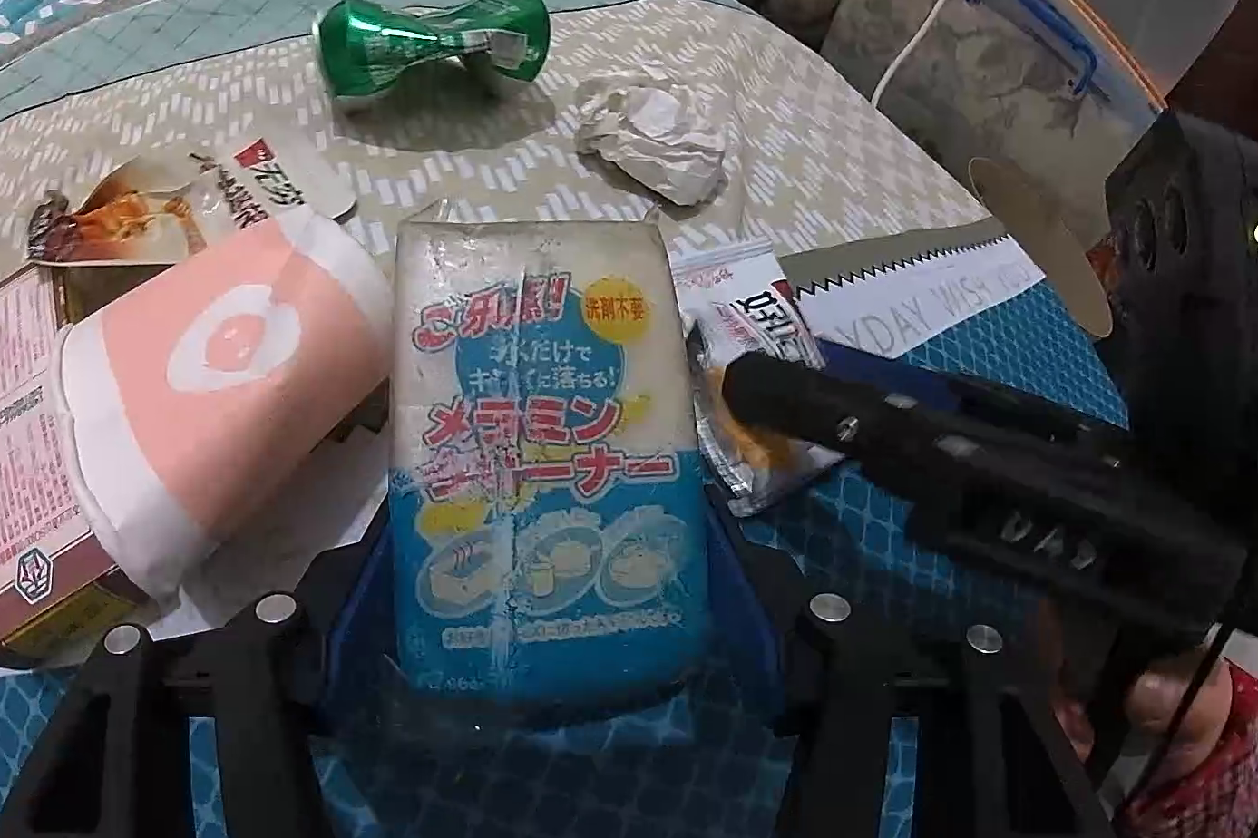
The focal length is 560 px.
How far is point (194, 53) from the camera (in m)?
0.265
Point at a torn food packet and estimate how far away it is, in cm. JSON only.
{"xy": [144, 211], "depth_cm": 15.5}
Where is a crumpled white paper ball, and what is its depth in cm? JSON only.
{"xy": [652, 139], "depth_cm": 21.1}
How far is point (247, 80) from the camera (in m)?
0.240
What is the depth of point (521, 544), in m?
0.094
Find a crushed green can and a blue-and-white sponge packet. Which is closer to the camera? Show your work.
Crushed green can: at (434, 39), depth ~ 19.1 cm
Blue-and-white sponge packet: at (543, 393), depth ~ 10.4 cm
Compare the depths: 10.4 < 19.1
Closer to the camera: blue-and-white sponge packet
